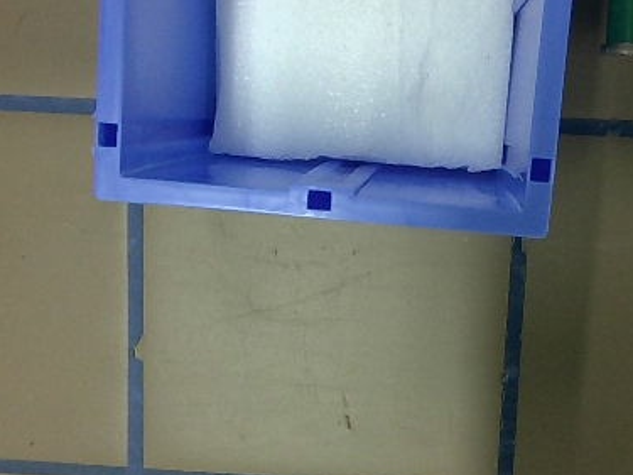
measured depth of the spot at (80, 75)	495 millimeters.
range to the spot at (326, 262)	491 millimeters.
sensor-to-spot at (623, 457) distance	483 millimeters.
